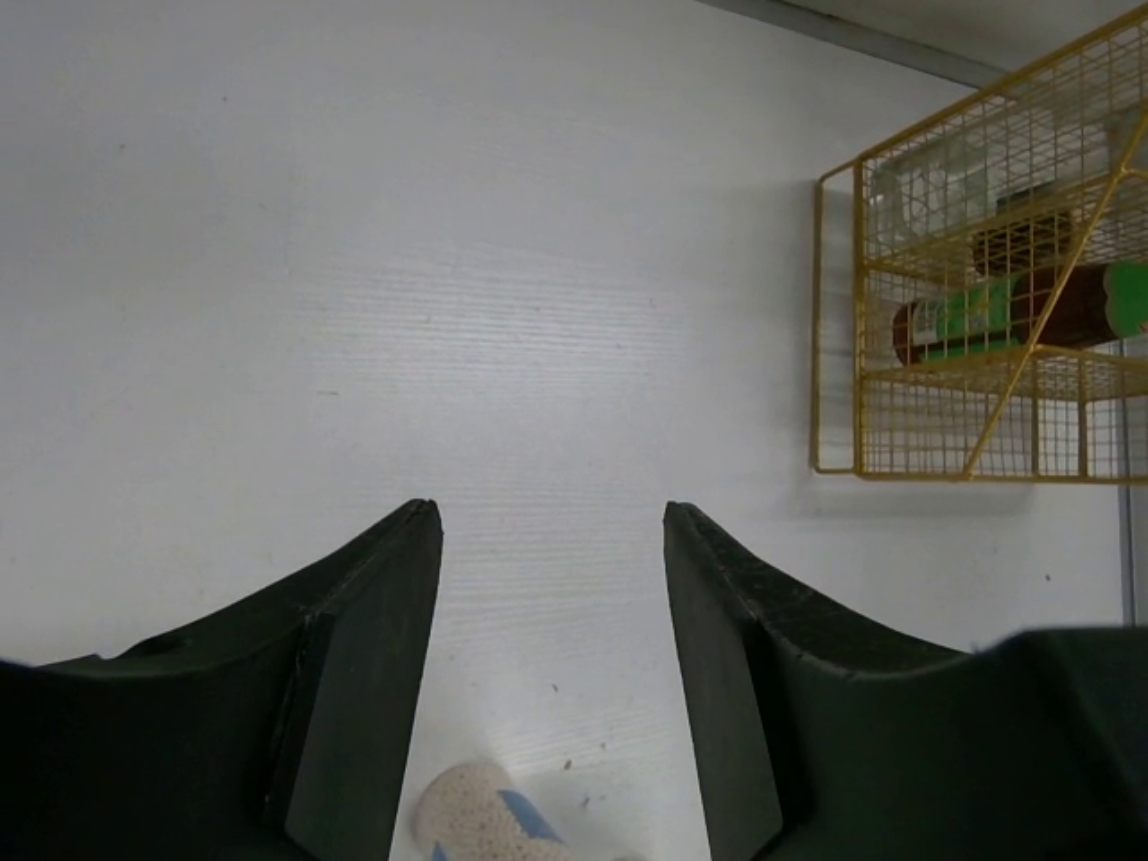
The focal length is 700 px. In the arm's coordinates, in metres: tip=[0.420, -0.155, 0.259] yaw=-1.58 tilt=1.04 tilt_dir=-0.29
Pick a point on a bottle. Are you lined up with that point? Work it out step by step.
Bottle: pixel (1102, 305)
Going straight down, the gripper lands at: (377, 508)
Offset right in the image ~ 0.350 m
Offset up in the image ~ 0.103 m
Image right, in the arm's axes = (cos(yaw), sin(yaw)) = (cos(-1.58), sin(-1.58)) = (-0.009, -1.000)
Image up, in the arm's axes = (-sin(yaw), cos(yaw)) = (1.000, -0.009)
Move = offset right * image right + offset up * image up = 0.350 * (-0.009, -1.000) + 0.103 * (1.000, -0.009) = (0.100, -0.351) m
Goal = tip + move = (0.420, -0.155) + (0.100, -0.351) = (0.520, -0.506) m
Distance to move = sqrt(0.100**2 + (-0.351)**2) = 0.365 m
Lined up (within 0.02 m)? 0.365 >= 0.02, so no
